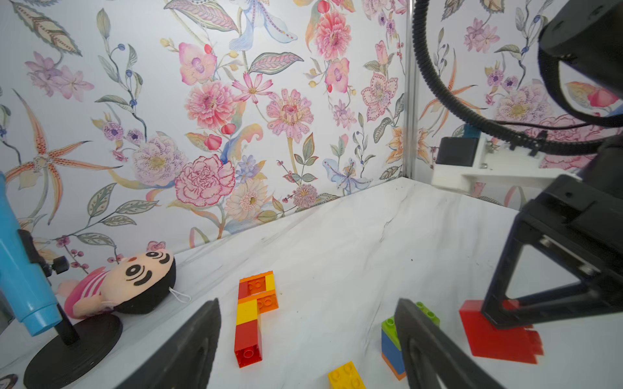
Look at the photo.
depth from camera for the spot at pixel x=533, y=38
Answer: 51.9 cm.
How far away does the spot at pixel x=414, y=76 sit from the point where this was shot?
Answer: 80.1 cm.
Depth of the spot at pixel x=182, y=51 from the viewer?
Answer: 50.6 cm.
Straight-line distance, the spot at pixel x=243, y=21 to the spot at pixel x=154, y=74?
Answer: 24.4 cm.
